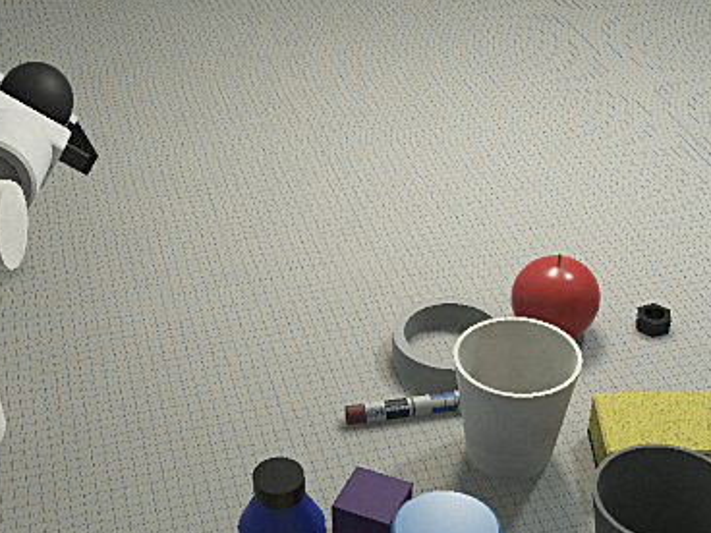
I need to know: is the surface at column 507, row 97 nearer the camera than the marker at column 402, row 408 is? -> No.
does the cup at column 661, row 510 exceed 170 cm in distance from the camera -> No.
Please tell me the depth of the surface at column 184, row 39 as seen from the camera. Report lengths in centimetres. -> 149.8 cm.
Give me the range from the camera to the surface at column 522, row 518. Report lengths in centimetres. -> 84.6 cm.
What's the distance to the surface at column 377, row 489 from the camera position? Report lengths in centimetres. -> 81.3 cm.
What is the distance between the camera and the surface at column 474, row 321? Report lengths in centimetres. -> 101.4 cm.
